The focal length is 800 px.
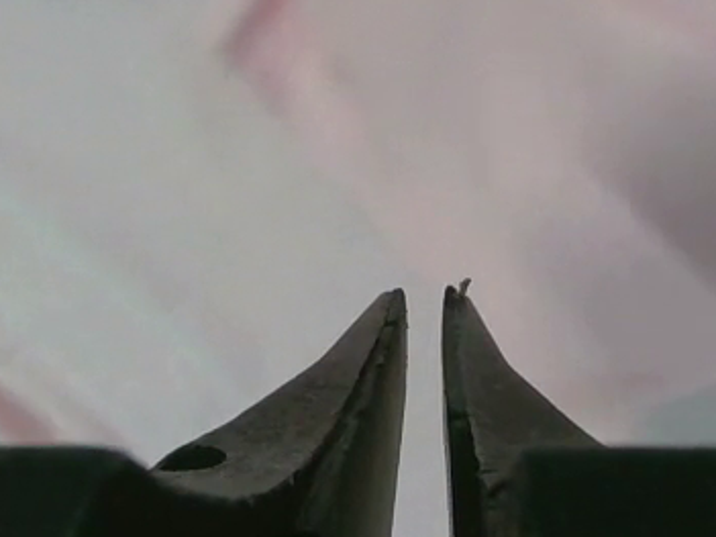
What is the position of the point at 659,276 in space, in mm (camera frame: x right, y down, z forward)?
(77, 2, 199)

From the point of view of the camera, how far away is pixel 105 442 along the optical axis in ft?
1.10

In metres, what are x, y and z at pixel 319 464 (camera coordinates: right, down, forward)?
(-0.003, 0.018, 0.076)

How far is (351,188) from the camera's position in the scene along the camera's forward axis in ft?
0.72

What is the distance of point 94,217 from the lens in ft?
0.86

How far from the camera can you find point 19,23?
0.23 meters

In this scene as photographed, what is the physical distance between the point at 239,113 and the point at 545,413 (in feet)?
0.50

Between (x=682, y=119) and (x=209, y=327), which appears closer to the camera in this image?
(x=682, y=119)

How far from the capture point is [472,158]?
0.20 m

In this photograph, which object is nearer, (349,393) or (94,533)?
(94,533)

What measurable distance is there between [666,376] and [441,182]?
3.26 inches

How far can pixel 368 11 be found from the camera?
0.19 meters

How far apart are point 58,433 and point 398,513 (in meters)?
0.15

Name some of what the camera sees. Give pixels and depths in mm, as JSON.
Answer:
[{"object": "pink cloth", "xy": [700, 33], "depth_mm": 161}]

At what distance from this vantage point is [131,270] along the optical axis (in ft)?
0.89

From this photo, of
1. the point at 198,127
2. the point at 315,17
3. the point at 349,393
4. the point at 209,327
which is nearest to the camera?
the point at 349,393

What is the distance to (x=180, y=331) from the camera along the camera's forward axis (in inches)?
11.02

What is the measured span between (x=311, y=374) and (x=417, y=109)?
108mm
